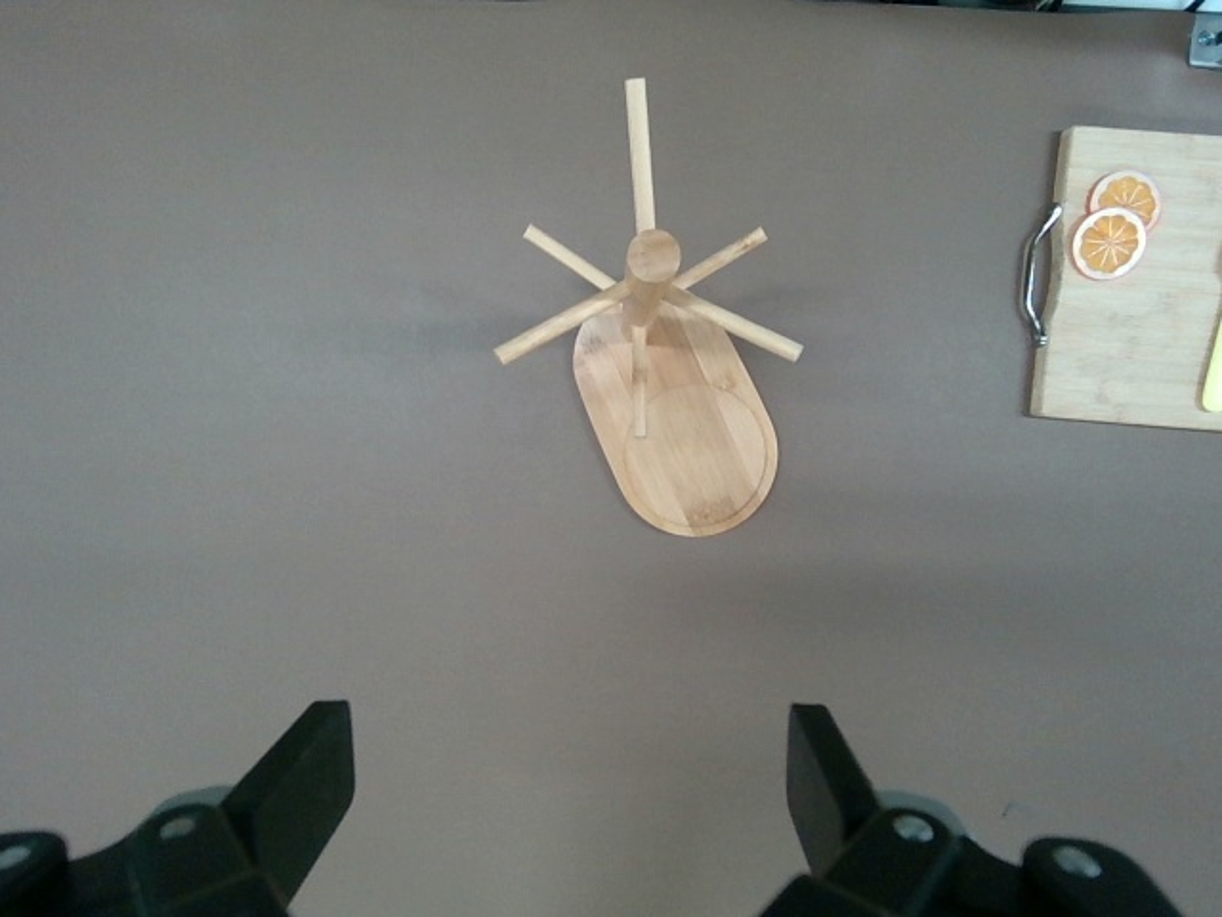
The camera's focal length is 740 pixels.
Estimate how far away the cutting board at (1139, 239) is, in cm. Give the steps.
Physical size ≈ 23.8 cm
Opposite edges: (1125, 423), (1148, 132)
Apparent size = √((1148 - 1125)² + (423 - 132)²) = 292 px
Depth = focal length · physical size / apparent size = 740 · 23.8 / 292 = 60.3 cm
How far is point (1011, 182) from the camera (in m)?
0.616
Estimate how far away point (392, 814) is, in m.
0.653
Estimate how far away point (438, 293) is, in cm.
61.8
